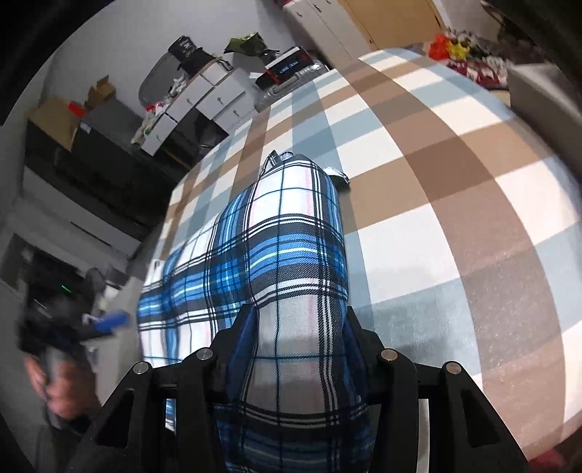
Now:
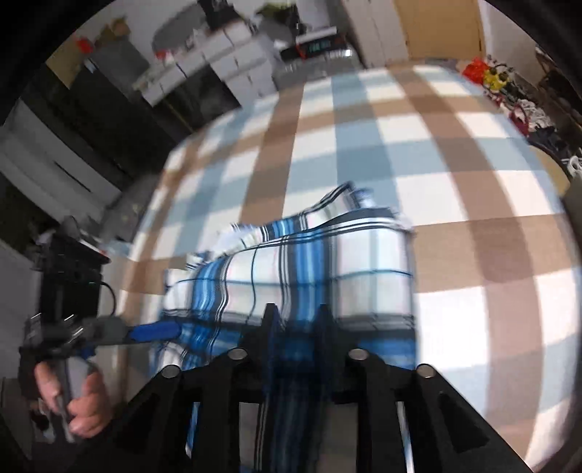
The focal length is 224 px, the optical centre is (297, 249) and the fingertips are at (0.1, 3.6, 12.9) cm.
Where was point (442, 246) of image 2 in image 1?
[382, 183]
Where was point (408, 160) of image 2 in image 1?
[349, 130]
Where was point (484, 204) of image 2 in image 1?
[420, 137]
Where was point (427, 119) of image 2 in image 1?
[366, 93]
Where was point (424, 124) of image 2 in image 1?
[363, 98]
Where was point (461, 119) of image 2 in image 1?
[398, 82]
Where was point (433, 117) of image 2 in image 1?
[372, 90]
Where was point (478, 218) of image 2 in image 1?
[413, 150]
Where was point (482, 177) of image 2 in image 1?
[416, 118]
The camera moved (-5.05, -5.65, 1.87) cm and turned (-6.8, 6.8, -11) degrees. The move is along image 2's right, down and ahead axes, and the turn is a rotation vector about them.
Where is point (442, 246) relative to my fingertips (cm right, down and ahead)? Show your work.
In image 1: (382, 183)
Lens distortion: noticeable, but triangulation still works here
Without the rotation = (382, 183) rotated by (6.8, -6.8, 11) degrees = (369, 172)
Parallax in y = 172 - 246 = -74 px
Pixels from centre = 172 - 249 = -77 px
Depth = (focal length * move down - pixels from centre * move ahead) / parallax = (224 * (-5.65) - (-77) * 1.87) / (-74) = (-1265.6 - (-143.99)) / (-74) = -1121.61 / (-74) = 15.2 cm
Right of the camera ~ 11.6 cm
Down from the camera ~ -0.3 cm
From the fingertips = (right, down, depth) - fingertips = (11.6, -0.3, 15.2) - (0.1, 3.6, 12.9) = (11.5, -3.9, 2.3) cm
Would the fingertips close on that exact spot? no
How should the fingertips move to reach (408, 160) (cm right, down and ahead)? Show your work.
In image 1: (349, 130)
Lens distortion: too large to triangulate
Estimated depth ~ 18.6 cm
Right of the camera ~ 10.8 cm
Down from the camera ~ -8.7 cm
From the fingertips = (right, down, depth) - fingertips = (10.8, -8.7, 18.6) - (0.1, 3.6, 12.9) = (10.7, -12.3, 5.7) cm
Would the fingertips close on that exact spot? no
